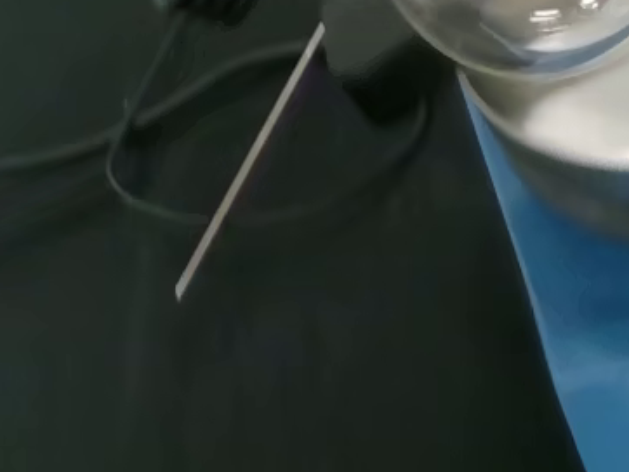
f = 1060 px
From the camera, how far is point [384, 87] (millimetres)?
246 mm, roughly.
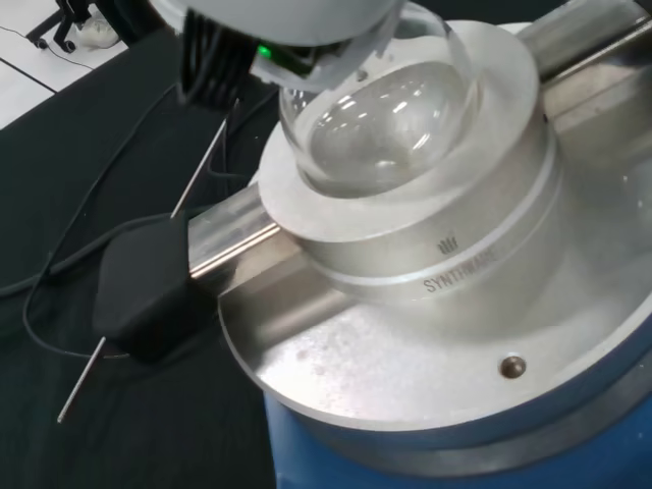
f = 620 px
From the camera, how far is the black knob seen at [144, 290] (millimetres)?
175 mm, roughly.
